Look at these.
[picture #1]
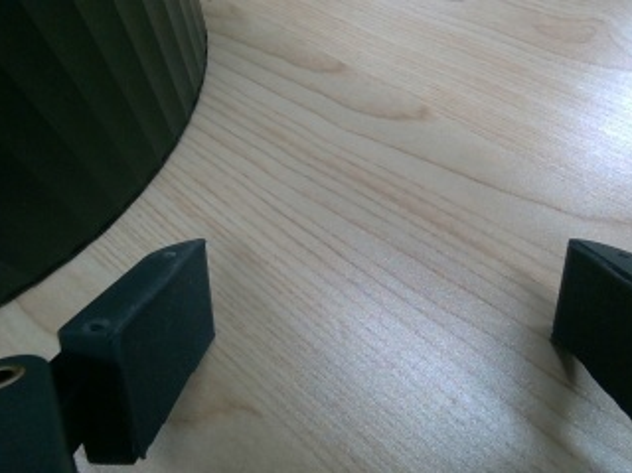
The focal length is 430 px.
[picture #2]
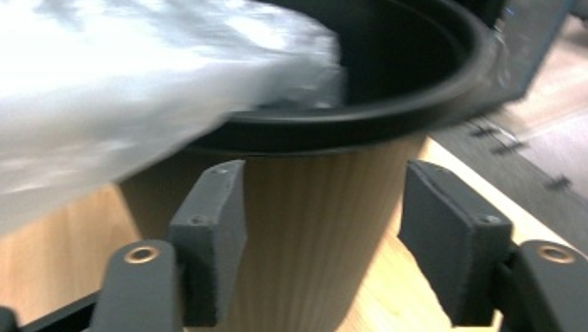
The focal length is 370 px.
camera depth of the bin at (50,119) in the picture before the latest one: 9.1 centimetres
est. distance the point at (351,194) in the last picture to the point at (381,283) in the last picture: 24.4 centimetres
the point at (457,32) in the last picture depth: 22.1 centimetres
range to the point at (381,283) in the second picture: 38.5 centimetres
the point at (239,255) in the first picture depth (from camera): 11.4 centimetres
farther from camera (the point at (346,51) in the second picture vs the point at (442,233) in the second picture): the point at (346,51) in the second picture
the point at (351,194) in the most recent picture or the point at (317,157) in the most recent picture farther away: the point at (351,194) in the most recent picture
